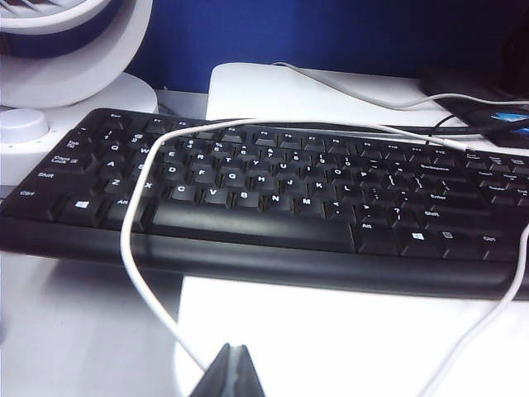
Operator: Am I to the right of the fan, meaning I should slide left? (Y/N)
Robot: Y.
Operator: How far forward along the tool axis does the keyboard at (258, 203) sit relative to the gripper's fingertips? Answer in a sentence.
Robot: The fingertips would draw even with the keyboard after a forward move of 129 millimetres.
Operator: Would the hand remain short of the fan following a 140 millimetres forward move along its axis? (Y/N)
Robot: Y.
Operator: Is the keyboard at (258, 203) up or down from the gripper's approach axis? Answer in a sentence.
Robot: To aim directly at the keyboard at (258, 203), the end effector must shift, in its own frame, down.
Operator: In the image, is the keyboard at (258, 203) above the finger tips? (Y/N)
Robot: Y.
